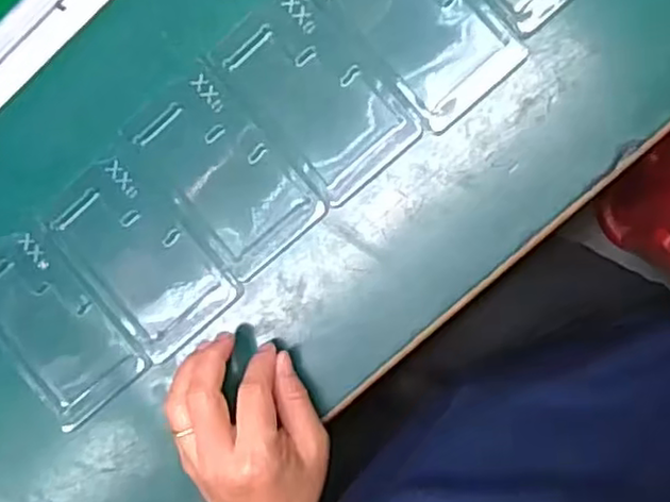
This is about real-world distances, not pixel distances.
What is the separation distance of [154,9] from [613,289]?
1.333 feet

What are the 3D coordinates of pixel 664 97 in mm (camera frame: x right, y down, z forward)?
(195, -91, 433)

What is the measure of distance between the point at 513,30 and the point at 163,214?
246 mm

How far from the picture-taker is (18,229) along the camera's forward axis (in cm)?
47.1

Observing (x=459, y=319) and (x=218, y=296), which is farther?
(x=459, y=319)

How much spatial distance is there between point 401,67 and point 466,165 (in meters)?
0.073

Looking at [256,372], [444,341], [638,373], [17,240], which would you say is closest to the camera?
[638,373]

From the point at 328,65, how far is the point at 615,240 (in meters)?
0.812

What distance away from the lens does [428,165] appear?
44.8cm

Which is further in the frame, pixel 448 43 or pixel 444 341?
pixel 444 341

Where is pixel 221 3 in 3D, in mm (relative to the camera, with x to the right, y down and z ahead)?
(-72, -157, 456)

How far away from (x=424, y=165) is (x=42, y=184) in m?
0.250

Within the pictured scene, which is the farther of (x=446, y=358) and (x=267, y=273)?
(x=446, y=358)

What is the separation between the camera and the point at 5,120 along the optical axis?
1.578 ft

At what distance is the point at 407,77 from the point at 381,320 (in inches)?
6.01

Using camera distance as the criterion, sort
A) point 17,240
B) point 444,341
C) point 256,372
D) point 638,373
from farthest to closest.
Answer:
point 444,341 > point 17,240 > point 256,372 > point 638,373

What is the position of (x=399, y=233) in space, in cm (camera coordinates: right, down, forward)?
(4.0, -1.1, 45.1)

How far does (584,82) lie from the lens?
43.6 centimetres

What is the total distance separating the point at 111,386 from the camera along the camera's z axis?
2.505 feet

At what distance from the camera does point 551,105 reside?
43.8 cm

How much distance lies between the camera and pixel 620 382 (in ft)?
0.953

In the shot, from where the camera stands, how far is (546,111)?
438mm

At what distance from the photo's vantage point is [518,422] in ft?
1.014
